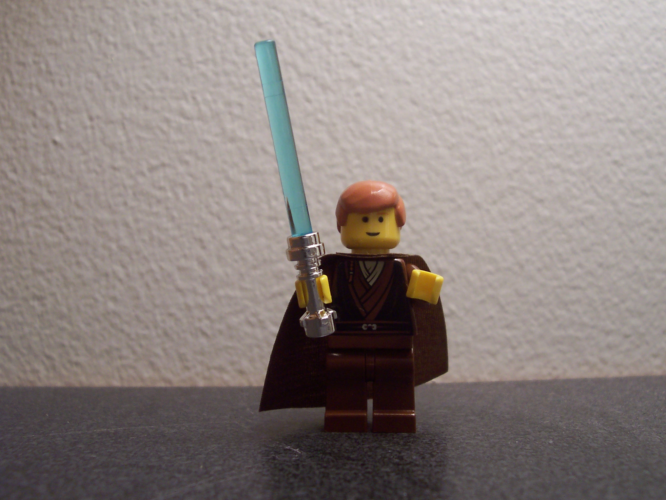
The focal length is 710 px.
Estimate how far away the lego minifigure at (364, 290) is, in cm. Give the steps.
Edge pixels: (357, 181), (356, 432)
True span ≈ 4.3 cm
Span in the image = √((357 - 356)² + (432 - 181)²) = 251 px
Depth = focal length · true span / span in the image = 710 · 4.3 / 251 = 12.2 cm
